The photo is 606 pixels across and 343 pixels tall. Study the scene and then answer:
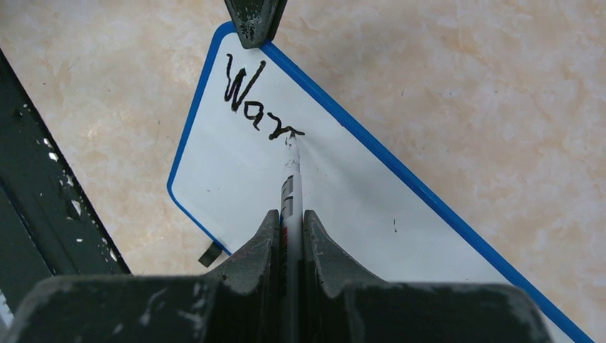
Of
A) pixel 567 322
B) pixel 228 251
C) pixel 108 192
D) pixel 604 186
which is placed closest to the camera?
pixel 567 322

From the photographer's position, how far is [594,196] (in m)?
0.356

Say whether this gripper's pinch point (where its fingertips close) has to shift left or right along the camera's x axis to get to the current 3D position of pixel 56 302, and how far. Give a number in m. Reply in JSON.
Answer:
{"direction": "left", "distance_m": 0.022}

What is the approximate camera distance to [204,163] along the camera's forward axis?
251mm

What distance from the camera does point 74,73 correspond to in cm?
33.7

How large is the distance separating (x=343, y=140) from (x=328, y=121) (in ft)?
0.044

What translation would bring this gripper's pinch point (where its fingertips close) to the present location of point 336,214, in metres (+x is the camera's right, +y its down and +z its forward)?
(0.027, 0.008, 0.063)

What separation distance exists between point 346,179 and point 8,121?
37.8cm

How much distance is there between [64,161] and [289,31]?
0.287 meters

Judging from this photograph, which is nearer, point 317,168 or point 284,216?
point 284,216

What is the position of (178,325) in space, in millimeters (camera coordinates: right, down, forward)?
(-12, 15, 30)

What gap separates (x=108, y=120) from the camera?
337 mm

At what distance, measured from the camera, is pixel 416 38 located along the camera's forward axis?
1.161 feet

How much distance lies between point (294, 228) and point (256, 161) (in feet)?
0.370

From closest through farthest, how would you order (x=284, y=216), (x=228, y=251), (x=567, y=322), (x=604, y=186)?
1. (x=284, y=216)
2. (x=567, y=322)
3. (x=228, y=251)
4. (x=604, y=186)

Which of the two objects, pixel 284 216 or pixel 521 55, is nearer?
pixel 284 216

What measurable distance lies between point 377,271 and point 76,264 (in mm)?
318

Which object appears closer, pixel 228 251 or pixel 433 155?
pixel 228 251

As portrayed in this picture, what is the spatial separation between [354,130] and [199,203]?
0.181 meters

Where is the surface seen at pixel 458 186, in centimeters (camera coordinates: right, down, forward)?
(17.7, 1.4, 35.0)

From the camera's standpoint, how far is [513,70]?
357 mm

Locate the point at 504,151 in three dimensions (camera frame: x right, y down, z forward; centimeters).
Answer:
(23.3, -2.6, 35.3)

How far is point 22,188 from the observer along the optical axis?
32.8 cm

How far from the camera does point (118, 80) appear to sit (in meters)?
0.339

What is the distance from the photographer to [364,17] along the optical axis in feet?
1.156

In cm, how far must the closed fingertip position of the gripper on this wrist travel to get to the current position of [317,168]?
5.5

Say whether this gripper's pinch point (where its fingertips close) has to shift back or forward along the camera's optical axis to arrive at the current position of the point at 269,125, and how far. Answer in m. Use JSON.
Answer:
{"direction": "forward", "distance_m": 0.045}
